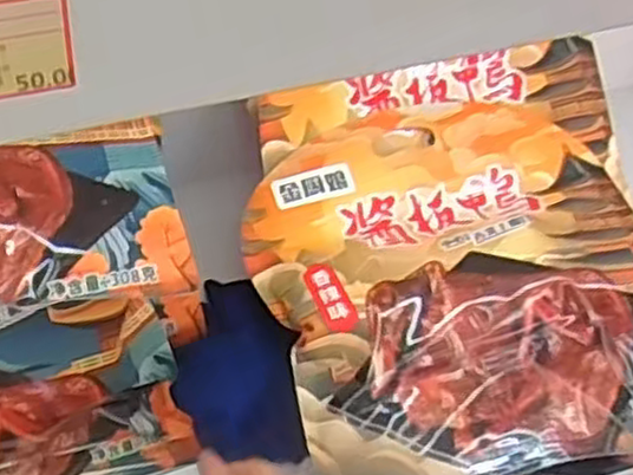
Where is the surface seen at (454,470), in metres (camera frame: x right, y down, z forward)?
(0.084, 0.145, 0.544)

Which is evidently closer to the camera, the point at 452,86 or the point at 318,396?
the point at 318,396

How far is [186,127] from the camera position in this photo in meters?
0.76

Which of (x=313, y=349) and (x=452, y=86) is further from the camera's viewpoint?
(x=452, y=86)

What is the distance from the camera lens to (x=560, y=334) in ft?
2.00

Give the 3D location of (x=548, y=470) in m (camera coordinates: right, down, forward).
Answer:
(0.144, 0.146, 0.554)

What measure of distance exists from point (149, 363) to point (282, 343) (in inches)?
3.64

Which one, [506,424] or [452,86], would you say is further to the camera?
[452,86]

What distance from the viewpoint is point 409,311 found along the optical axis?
589 millimetres

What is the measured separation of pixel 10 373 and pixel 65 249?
0.09 m

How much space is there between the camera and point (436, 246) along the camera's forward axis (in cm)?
62.9

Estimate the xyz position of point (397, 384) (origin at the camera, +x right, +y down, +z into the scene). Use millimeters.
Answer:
(52, 96, 568)

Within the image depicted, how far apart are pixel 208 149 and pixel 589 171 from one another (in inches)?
12.91

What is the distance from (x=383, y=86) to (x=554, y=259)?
0.19m

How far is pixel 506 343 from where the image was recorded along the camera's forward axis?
59.8cm

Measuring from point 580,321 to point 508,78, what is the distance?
0.23 meters

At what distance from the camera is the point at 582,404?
23.37 inches

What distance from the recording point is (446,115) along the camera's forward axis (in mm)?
705

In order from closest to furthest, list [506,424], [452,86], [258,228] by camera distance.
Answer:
[506,424]
[258,228]
[452,86]

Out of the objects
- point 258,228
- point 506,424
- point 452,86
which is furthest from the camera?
point 452,86

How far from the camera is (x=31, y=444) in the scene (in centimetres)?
53.7

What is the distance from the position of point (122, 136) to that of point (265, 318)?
0.16 meters

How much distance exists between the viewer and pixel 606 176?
2.358ft
